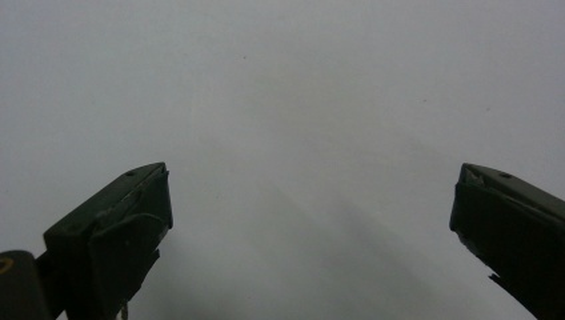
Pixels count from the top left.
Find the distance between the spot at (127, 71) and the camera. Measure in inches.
6.5 inches.

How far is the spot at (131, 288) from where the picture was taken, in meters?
0.070 meters.

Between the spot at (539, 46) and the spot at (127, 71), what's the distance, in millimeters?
241 millimeters.

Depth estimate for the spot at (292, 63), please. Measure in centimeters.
16.7 centimeters.

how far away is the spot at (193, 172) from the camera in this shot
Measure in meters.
0.145 meters.

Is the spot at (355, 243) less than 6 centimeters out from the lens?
No.

